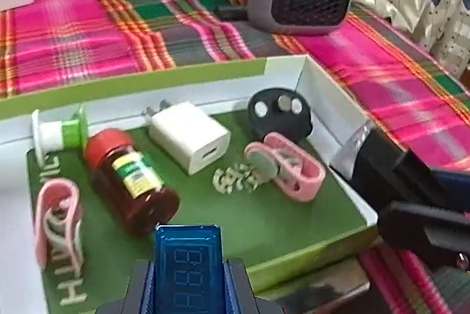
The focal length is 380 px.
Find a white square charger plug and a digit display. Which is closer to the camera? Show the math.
White square charger plug: pixel (189, 143), depth ~ 21.8 cm
Digit display: pixel (189, 303), depth ~ 11.0 cm
Depths: 11.0 < 21.8
Closer to the camera: digit display
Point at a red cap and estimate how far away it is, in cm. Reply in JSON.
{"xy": [108, 144], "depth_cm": 20.0}
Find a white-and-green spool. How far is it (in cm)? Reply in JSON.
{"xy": [56, 132], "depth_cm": 21.0}
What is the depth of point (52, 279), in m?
0.176
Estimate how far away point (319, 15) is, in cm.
34.5
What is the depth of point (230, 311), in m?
0.097
